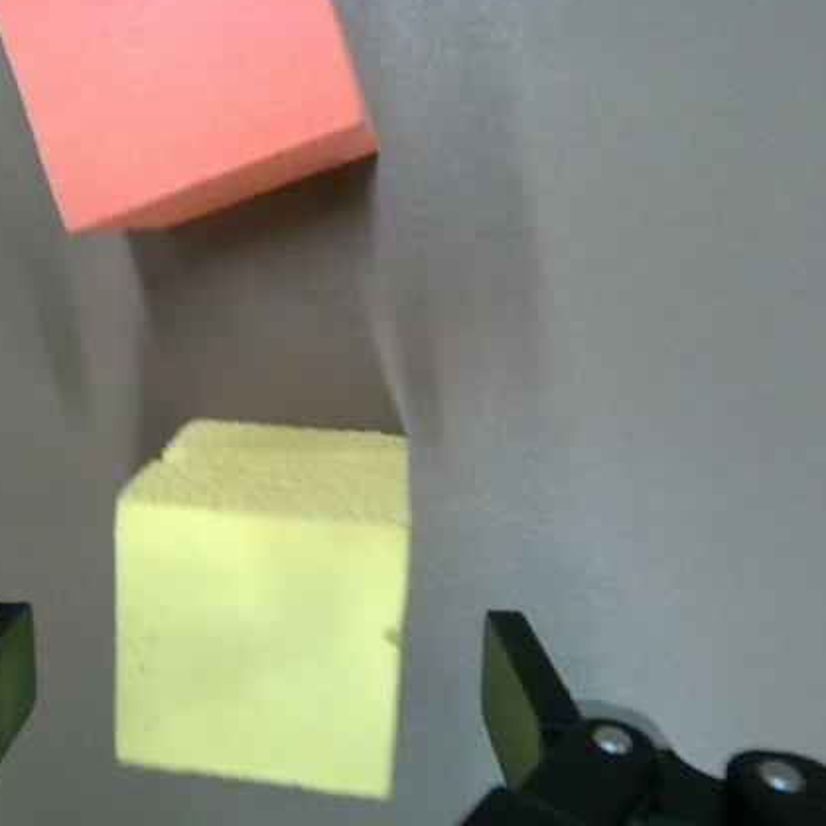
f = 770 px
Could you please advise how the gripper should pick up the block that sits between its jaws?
Close gently on its left and right sides.

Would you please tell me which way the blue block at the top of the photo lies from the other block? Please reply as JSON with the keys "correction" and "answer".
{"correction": "The block at the top is not blue; it is a coral or pinkish-red colour.", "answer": "It lies above the other block in the photo, slightly to the left."}

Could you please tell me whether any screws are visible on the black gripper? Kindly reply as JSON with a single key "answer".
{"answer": "yes"}

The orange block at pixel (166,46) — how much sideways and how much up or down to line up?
left 1.4 cm, then up 12.0 cm

